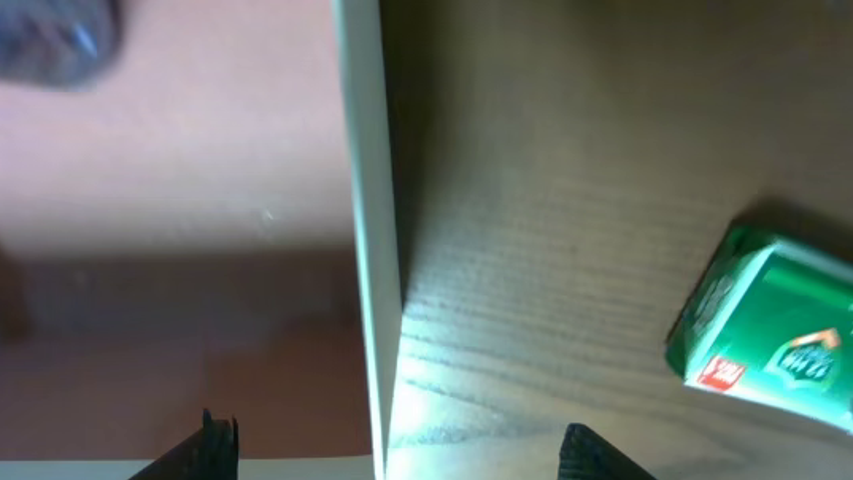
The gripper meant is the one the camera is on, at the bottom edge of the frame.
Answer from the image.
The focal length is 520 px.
Say how far the tool tip is from the box at column 788, row 340. In inches, please. Format: JSON
=> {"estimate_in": 5.8}
